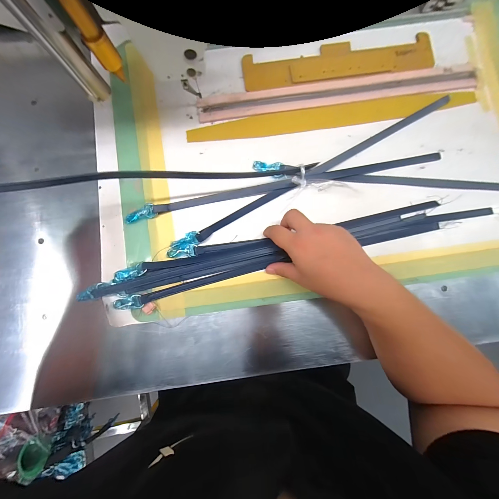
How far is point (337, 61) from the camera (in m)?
0.359
